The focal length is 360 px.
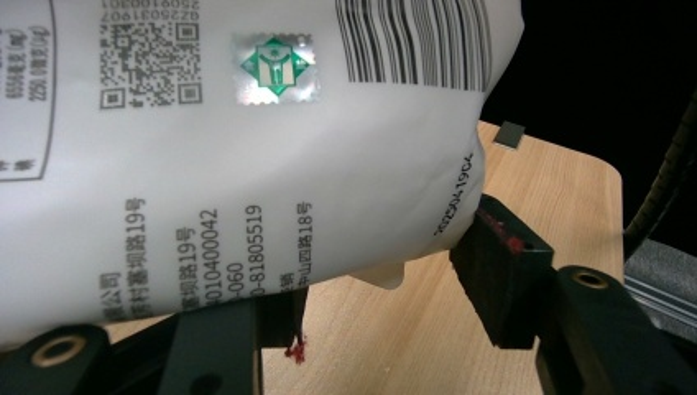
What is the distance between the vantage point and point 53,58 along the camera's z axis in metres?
0.04

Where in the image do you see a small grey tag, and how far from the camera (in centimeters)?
[512, 134], 32.9 centimeters

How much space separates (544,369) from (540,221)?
19.6cm

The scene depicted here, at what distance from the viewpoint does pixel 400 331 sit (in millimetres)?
171

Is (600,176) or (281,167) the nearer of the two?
(281,167)

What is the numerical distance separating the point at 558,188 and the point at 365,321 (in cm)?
19.4

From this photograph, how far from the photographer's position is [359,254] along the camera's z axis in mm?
63

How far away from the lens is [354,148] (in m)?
0.05

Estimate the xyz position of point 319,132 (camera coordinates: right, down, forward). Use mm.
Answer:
(-4, -9, 52)

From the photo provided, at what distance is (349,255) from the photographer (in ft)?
0.20

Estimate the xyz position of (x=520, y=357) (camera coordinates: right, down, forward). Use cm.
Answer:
(8.0, 7.4, 16.5)

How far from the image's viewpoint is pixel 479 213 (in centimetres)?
8.1

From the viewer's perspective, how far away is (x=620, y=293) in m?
0.06

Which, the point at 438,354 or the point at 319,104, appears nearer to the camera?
the point at 319,104

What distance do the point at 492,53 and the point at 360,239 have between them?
0.134 ft

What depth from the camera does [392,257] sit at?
0.07m

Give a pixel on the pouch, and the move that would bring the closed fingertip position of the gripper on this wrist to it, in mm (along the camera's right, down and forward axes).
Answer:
(247, 148), offset (-24, -14, -64)

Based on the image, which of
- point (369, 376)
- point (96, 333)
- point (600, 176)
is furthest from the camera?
point (600, 176)

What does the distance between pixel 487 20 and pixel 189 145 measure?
5.4cm
